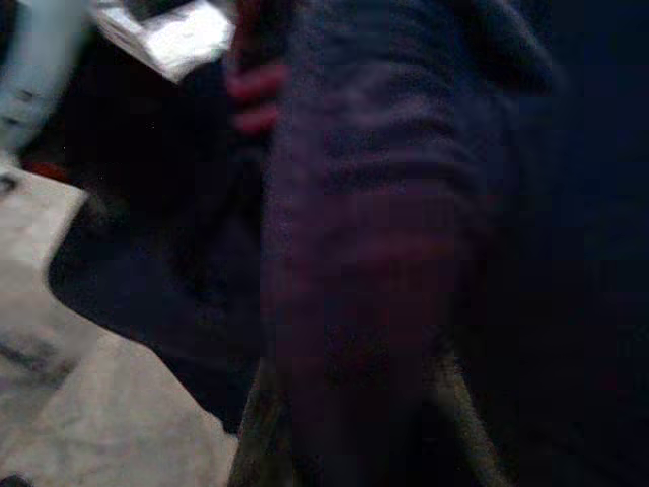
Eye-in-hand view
Between the spot at (274,403) and the spot at (72,404), how much farther out is the latter? Measure in centimeters. Roughly is fine.
61
At what distance from the camera does the spot at (60,331) appear? Measure in centimeters. Roughly is fine.
74
If I'm looking through this camera, how far away is the spot at (68,413)? Measure in centimeters. Roughly is fine.
67
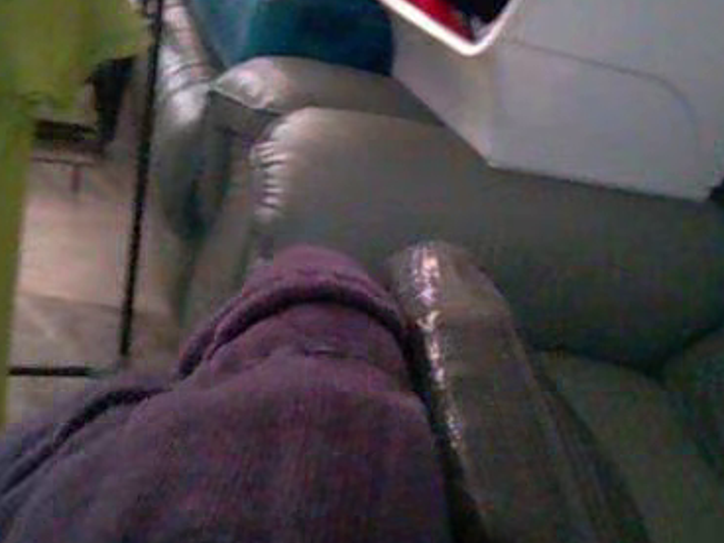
Between the spot at (410,471) and the spot at (239,67), how much farther out is the latter? Measure in centimeters. Roughly is fine.
87
At what distance from the camera does the spot at (390,20) appear? Measure in centimeters. Roughly is fine.
99
If I'm looking through this camera, how far away is the spot at (516,146)? Measure in centimeters. Roughly is fine.
81
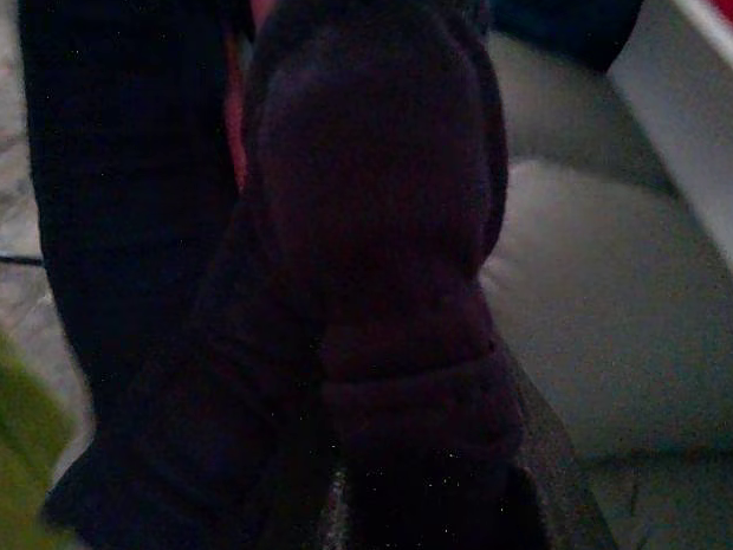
Between the spot at (454,37) and the spot at (560,278), how much farther out is the latter? Measure in centimeters. Roughly is fine.
26
At what distance from the camera does the spot at (636,543) appear? Measure in centimeters. Roughly is fine.
41
If I'm looking through this camera, how far away is the spot at (202,523)? Measure in centimeters. Roughly is fine.
9
